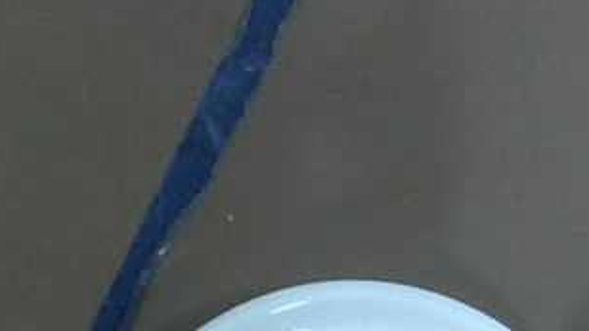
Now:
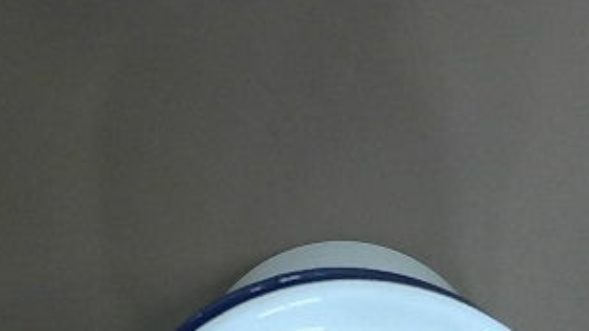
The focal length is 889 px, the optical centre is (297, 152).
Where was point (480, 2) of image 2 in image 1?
out of view
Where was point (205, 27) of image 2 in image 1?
out of view
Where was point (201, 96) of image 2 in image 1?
out of view
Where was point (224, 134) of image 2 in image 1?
out of view
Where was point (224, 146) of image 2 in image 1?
out of view
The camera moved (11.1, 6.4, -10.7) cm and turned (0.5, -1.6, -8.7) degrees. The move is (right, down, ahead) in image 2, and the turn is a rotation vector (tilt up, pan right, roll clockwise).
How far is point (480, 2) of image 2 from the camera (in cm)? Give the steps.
In image 1: out of view, so can't triangulate
Estimated depth ≈ 28.6 cm
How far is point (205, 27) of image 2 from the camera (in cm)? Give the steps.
In image 1: out of view, so can't triangulate
Estimated depth ≈ 29.0 cm
